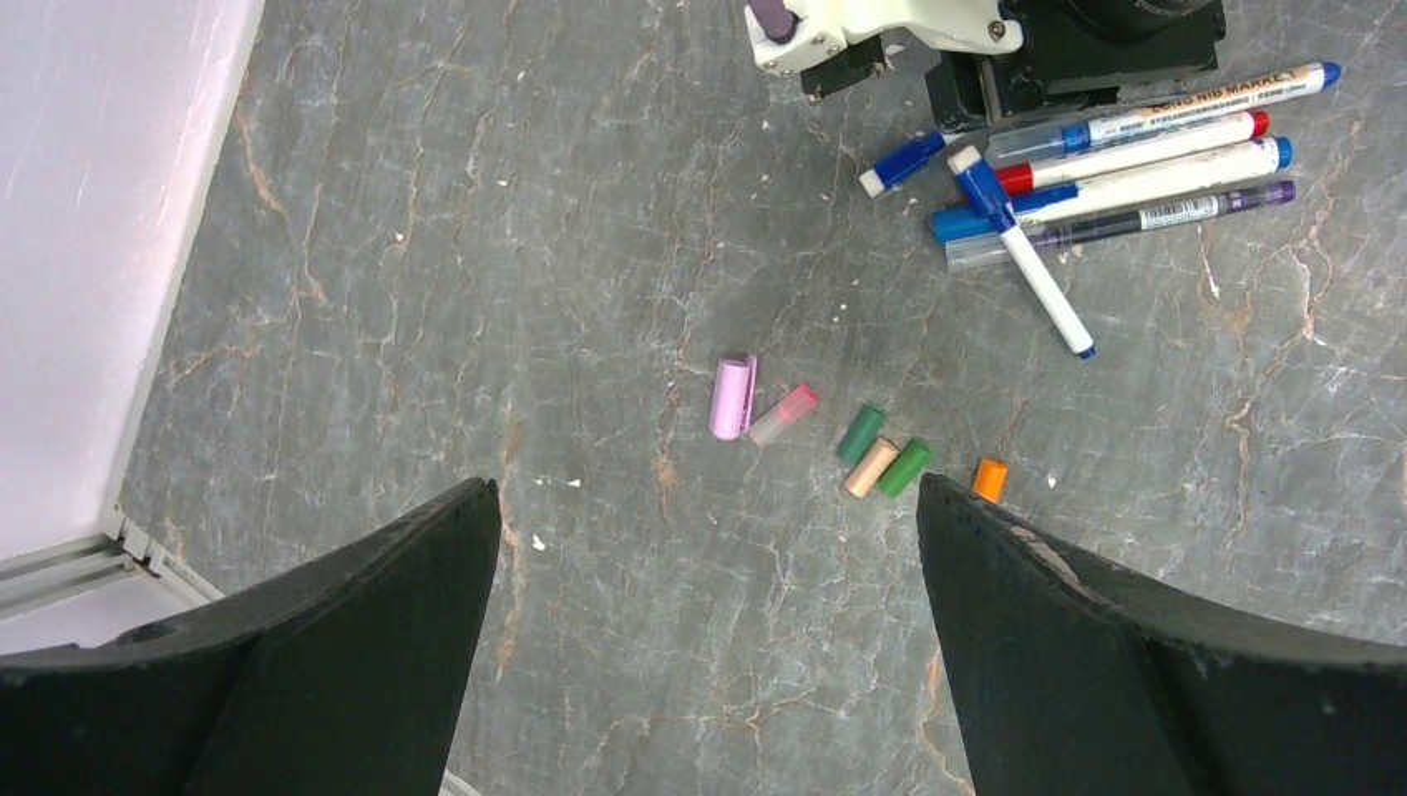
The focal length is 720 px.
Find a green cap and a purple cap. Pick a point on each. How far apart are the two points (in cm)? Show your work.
Green cap: pixel (856, 440), depth ≈ 36.0 cm
Purple cap: pixel (730, 418), depth ≈ 36.9 cm
Gap across the image ≈ 6.4 cm
Depth gap = 36.9 - 36.0 = 0.9 cm
Total distance = sqrt(gap across the image^2 + depth gap^2) = sqrt(6.4^2 + 0.9^2) = 6.5 cm
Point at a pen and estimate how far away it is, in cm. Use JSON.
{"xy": [1037, 141], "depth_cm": 32.2}
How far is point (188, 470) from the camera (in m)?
0.513
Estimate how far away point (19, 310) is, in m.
0.443
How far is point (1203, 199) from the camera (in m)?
0.305
